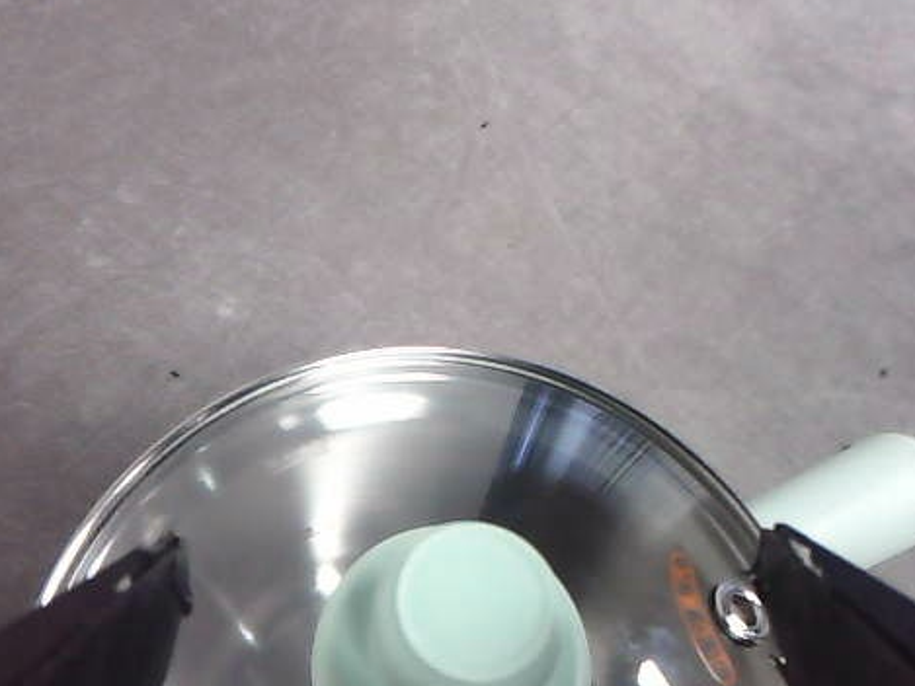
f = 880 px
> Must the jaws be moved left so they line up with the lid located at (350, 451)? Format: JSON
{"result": true}
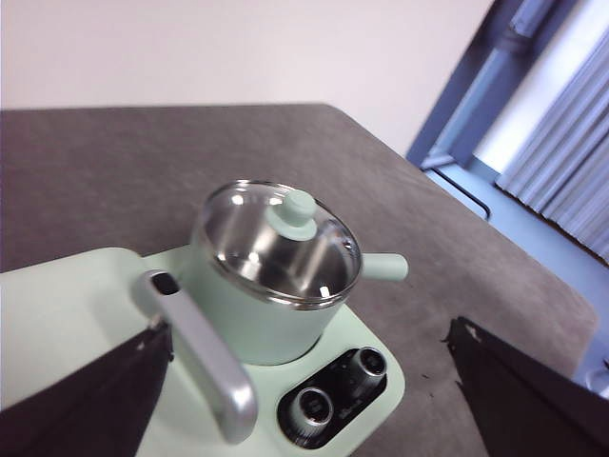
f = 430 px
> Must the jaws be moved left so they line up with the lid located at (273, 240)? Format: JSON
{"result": true}
